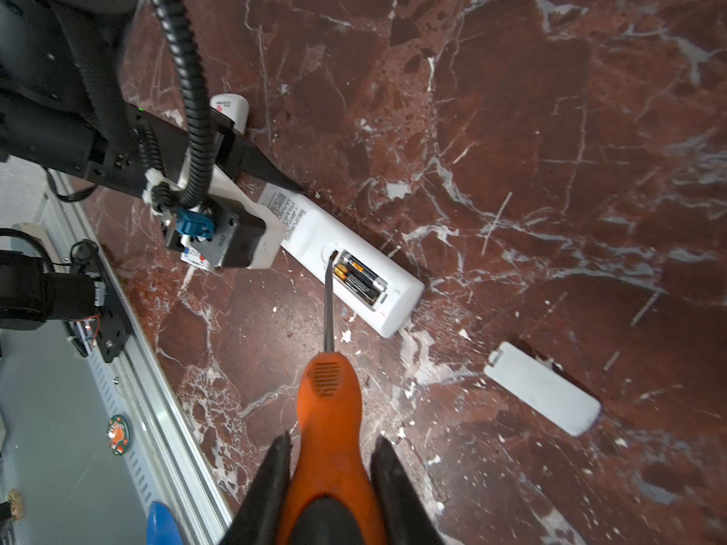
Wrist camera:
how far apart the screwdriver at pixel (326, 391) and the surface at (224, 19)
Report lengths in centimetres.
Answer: About 46.3 cm, straight-line.
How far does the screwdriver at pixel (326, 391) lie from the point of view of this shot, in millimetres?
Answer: The camera is 89 mm from the screwdriver at pixel (326, 391).
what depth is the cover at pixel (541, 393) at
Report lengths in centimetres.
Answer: The cover at pixel (541, 393) sits about 20.8 cm away.
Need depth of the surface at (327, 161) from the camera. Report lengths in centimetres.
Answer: Looks like 29.1 cm.
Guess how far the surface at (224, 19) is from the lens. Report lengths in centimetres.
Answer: Its depth is about 36.9 cm.
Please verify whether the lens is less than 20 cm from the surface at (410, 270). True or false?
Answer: false
